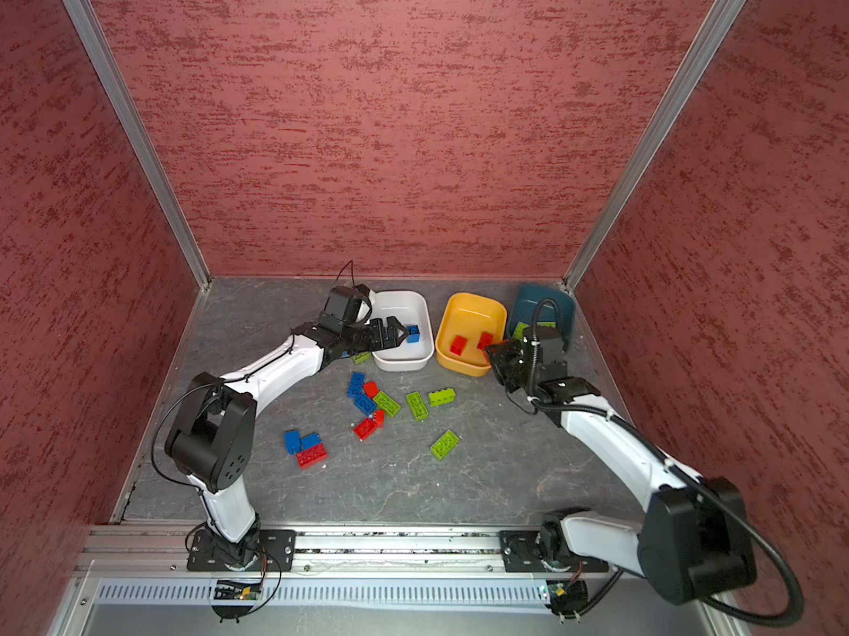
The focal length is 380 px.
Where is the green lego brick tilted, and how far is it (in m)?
(385, 402), 0.945 m
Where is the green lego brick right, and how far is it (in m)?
(447, 395), 0.955 m
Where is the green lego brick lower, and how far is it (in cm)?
(444, 445), 88.2 cm
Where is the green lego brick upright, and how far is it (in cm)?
(415, 401), 95.4 cm
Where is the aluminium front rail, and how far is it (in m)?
(457, 550), 0.768 m
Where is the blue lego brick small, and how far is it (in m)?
(312, 440), 0.891 m
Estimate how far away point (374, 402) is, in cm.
94.1
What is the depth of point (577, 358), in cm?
106.6
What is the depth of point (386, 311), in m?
1.126
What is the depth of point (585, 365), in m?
1.046
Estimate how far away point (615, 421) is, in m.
0.538
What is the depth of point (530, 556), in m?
0.745
